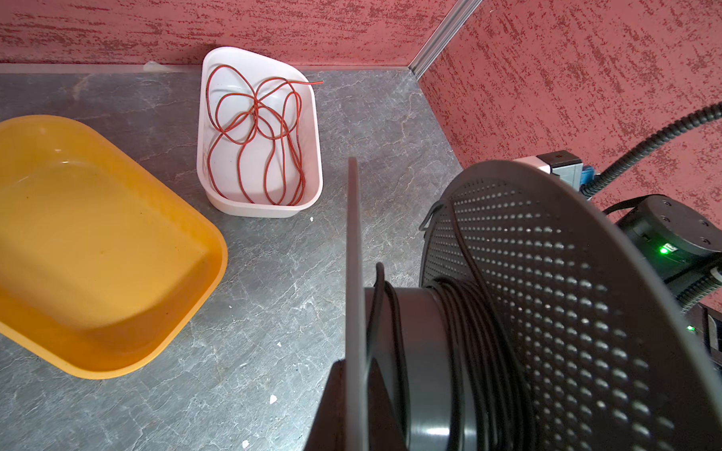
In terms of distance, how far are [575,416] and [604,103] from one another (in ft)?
2.147

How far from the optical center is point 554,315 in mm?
81

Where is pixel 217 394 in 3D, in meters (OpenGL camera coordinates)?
(-0.169, -0.186, -0.315)

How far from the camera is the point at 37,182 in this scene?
11.34 inches

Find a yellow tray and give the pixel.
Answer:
(139, 347)

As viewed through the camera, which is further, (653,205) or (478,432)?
(653,205)

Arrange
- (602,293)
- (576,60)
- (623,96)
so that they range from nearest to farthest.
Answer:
(602,293)
(623,96)
(576,60)

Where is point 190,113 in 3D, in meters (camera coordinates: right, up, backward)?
(-0.261, 0.159, -0.401)

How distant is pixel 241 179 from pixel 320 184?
12.2 centimetres

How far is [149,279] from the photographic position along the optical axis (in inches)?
12.35

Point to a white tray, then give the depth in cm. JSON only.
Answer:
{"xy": [264, 209], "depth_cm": 34.7}

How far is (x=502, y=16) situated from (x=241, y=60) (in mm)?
567

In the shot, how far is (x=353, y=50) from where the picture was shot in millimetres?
600

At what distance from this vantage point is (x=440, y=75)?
2.447ft

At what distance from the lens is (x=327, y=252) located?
0.443m

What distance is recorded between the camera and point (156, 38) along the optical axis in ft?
1.256

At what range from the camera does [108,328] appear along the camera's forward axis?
0.284 m

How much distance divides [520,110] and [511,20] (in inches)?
6.95

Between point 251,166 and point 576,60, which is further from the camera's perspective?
point 576,60
